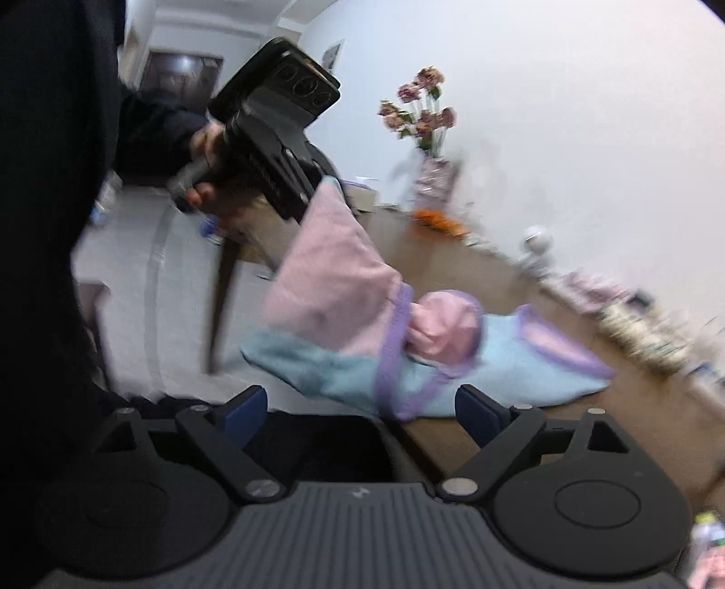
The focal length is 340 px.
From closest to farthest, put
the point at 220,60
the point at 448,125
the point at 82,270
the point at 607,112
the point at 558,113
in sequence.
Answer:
1. the point at 607,112
2. the point at 558,113
3. the point at 448,125
4. the point at 82,270
5. the point at 220,60

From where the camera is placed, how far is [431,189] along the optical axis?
115.6cm

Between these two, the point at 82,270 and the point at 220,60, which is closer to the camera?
the point at 82,270

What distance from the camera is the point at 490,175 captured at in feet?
3.433

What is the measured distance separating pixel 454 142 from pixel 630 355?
1048mm

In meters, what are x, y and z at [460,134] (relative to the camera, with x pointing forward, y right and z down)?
(1.148, 0.370, -0.683)

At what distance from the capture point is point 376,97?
1.661 meters

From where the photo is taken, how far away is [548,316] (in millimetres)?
494

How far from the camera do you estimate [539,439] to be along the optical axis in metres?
0.077

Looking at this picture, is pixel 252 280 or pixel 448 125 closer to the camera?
pixel 448 125

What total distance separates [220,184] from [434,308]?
197 millimetres

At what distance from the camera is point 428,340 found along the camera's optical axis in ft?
0.732

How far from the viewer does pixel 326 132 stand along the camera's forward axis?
2.201 meters

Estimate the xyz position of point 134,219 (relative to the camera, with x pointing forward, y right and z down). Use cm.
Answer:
(261.7, -222.5, -88.1)

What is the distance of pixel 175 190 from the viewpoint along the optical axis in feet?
0.850

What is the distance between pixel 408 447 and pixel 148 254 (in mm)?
2492

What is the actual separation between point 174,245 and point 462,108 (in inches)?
87.22

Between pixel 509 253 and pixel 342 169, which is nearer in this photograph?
pixel 509 253

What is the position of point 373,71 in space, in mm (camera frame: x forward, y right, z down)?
(1695, 48, -1461)

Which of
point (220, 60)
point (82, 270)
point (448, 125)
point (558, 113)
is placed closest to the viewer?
point (558, 113)

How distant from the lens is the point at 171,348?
1.295 metres

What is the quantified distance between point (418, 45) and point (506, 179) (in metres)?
1.008

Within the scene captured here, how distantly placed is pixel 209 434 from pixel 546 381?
271 mm
